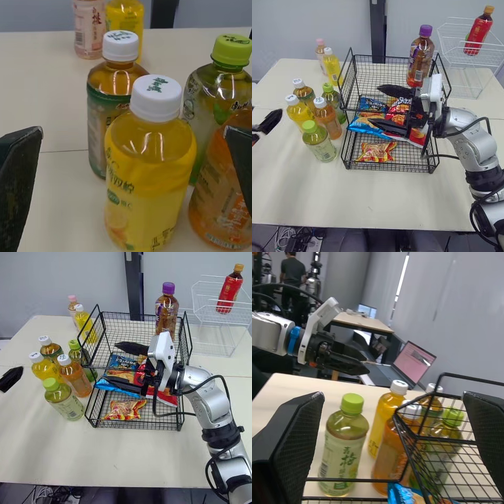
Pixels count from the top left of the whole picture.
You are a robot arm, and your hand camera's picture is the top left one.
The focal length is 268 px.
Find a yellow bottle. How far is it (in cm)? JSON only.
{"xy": [149, 164], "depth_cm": 16.2}
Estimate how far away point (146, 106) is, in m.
0.15
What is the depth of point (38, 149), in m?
0.10
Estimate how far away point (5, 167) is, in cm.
6.8
